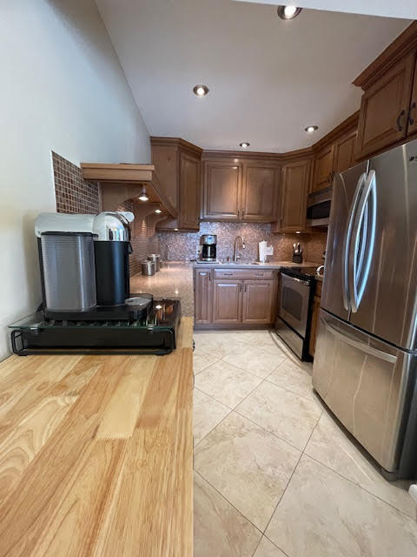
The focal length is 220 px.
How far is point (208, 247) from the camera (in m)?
3.117
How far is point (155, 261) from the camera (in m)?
2.263
